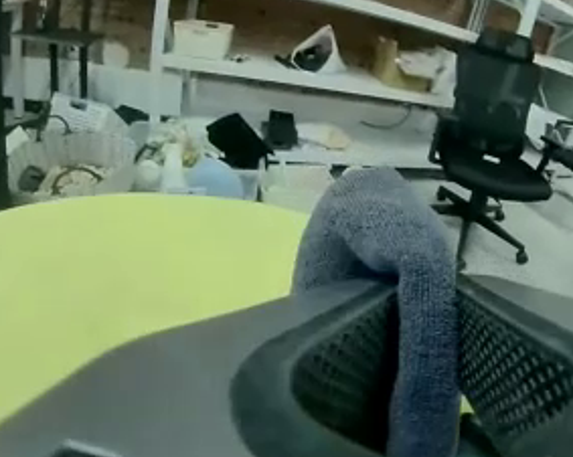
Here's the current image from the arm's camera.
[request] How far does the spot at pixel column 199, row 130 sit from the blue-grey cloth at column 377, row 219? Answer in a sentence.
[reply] The blue-grey cloth at column 377, row 219 and the spot at pixel column 199, row 130 sit about 1.62 m from each other.
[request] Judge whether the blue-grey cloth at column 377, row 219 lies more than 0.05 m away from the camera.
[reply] Yes
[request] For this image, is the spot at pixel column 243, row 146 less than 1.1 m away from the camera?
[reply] No
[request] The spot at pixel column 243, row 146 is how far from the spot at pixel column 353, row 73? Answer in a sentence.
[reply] The 3D distance between the spot at pixel column 353, row 73 and the spot at pixel column 243, row 146 comes to 0.85 m.
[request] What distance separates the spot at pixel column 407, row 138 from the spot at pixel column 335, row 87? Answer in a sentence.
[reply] distance from the spot at pixel column 407, row 138 to the spot at pixel column 335, row 87 is roughly 0.90 m
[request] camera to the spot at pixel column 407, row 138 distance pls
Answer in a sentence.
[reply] From the viewpoint of this photo, the spot at pixel column 407, row 138 is 2.14 m away.
